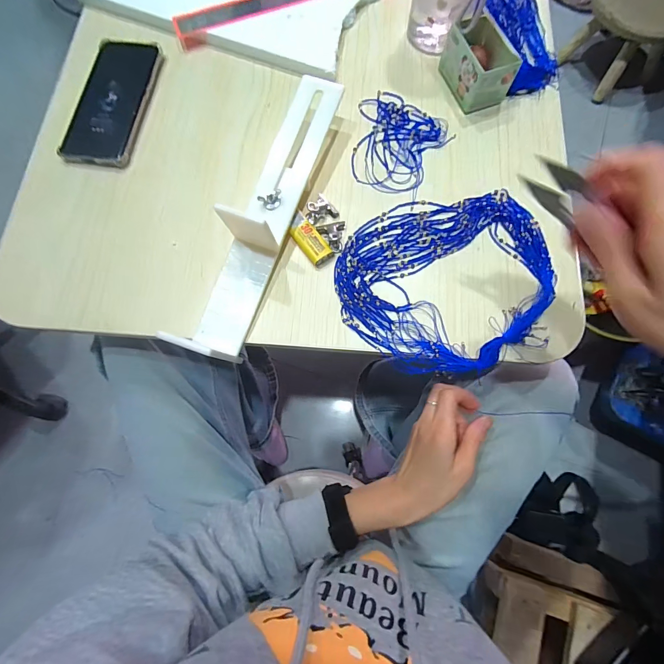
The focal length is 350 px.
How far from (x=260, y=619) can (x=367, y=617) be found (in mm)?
84

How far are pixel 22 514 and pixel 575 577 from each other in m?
1.104

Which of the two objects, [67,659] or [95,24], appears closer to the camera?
[67,659]

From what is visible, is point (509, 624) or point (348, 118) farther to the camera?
point (509, 624)

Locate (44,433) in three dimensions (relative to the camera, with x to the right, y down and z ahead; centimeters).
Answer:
(-64.9, 22.9, 77.9)

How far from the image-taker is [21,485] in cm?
75.2

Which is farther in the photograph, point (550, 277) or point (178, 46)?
point (178, 46)

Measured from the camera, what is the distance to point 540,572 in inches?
23.75

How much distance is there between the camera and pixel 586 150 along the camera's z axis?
3.089ft

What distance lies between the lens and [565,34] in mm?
1029

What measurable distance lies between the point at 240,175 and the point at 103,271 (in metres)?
0.173

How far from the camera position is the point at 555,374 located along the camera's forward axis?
0.366 meters

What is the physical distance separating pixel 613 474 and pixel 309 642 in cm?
82.5

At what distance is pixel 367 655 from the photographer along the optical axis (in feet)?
0.788

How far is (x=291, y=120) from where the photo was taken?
35.7 cm

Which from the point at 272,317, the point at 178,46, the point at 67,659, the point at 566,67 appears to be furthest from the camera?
the point at 566,67

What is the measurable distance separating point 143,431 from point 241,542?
18.7 cm

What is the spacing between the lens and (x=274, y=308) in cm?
33.7

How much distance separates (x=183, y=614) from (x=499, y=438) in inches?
12.78

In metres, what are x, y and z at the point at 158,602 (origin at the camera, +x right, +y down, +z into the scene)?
(-0.123, 0.191, 0.244)

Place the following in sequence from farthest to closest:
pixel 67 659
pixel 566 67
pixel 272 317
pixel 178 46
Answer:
pixel 566 67
pixel 178 46
pixel 272 317
pixel 67 659

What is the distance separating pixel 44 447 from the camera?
0.779 meters

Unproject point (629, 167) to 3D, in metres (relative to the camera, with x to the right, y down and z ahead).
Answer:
(0.155, -0.086, 0.180)
